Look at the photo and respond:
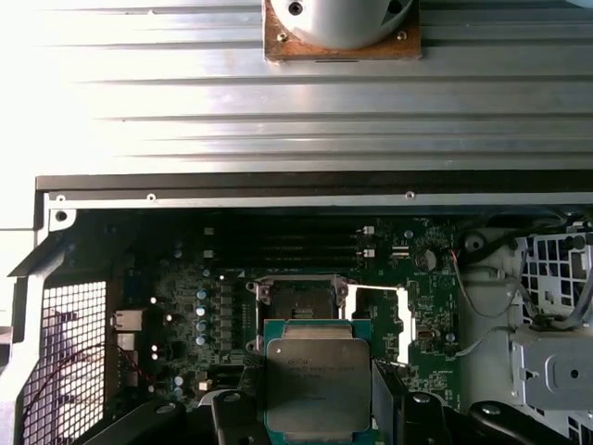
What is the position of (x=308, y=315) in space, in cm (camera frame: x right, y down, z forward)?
(1.0, 8.1, 33.6)

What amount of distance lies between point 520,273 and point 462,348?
0.089 m

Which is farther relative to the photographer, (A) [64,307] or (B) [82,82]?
(B) [82,82]

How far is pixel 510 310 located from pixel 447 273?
76mm

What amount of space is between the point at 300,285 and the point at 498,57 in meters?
0.307

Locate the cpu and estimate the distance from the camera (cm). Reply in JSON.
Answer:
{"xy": [315, 380], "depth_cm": 15.2}

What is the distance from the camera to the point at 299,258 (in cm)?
33.8

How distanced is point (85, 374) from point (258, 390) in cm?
21.8

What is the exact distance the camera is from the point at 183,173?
0.196 m

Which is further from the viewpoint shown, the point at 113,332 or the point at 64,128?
the point at 64,128

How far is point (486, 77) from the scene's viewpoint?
0.371 m

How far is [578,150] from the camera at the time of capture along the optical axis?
359 millimetres

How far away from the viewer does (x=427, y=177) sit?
0.193 metres

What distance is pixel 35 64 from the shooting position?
377mm

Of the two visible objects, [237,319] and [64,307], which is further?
[237,319]

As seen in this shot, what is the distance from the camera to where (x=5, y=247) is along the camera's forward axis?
200mm

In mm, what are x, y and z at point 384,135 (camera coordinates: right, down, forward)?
(87, -91, 367)

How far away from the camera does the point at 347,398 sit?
15.0 cm
